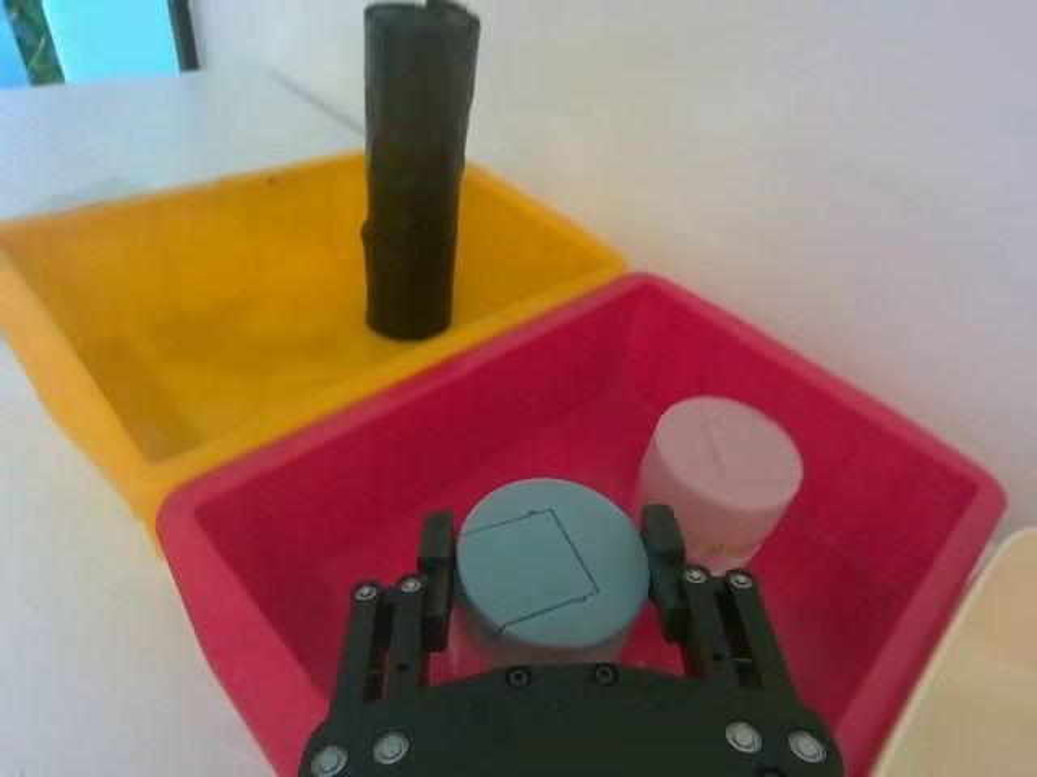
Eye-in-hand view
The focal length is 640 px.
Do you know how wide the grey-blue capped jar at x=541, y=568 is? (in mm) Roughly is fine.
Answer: Around 47 mm, I'd say.
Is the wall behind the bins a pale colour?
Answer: Yes, the wall is a pale whitish colour.
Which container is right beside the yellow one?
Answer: A pinkish-red bin is right next to the yellow one.
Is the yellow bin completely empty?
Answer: No, a dark cylindrical object is standing in it.
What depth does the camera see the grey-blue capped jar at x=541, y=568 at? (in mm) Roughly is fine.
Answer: Its depth is about 156 mm.
